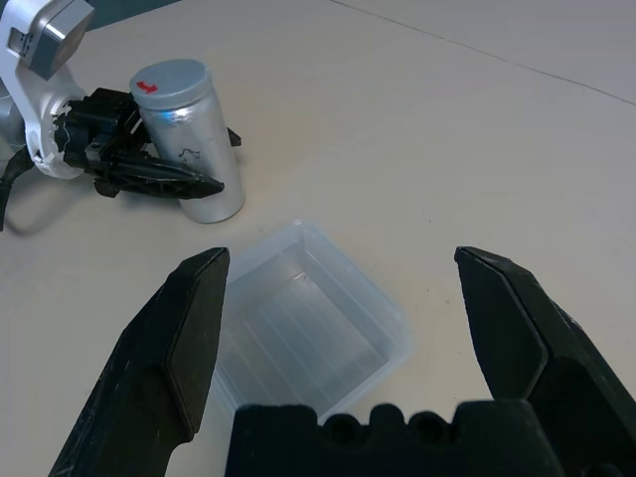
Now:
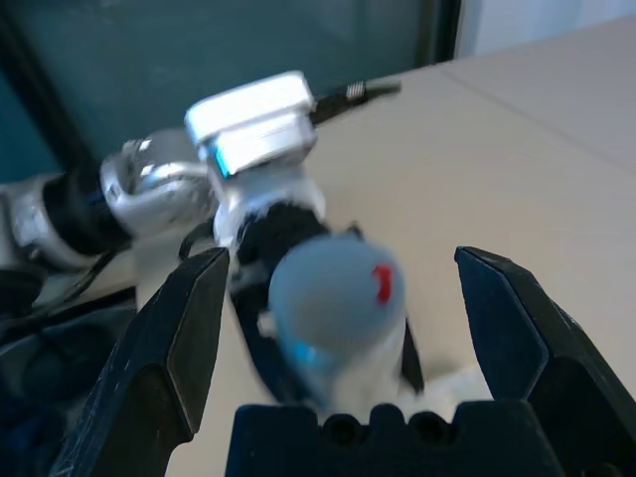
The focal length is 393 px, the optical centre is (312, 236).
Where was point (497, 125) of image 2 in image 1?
[336, 23]
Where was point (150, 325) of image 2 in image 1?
on the gripper
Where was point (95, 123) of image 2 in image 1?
out of view
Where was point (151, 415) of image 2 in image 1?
on the gripper
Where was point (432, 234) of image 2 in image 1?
[280, 127]
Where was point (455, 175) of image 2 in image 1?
[299, 72]
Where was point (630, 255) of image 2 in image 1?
[460, 111]
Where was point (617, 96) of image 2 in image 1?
out of view
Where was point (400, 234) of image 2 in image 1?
[248, 134]
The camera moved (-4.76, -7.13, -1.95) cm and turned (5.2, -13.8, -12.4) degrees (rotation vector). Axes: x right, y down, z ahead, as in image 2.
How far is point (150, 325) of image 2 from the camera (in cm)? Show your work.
In image 1: it moves with the camera, so can't triangulate
Depth ≈ 8.6 cm
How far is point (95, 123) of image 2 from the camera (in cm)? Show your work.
In image 1: out of view, so can't triangulate
Depth ≈ 116.2 cm
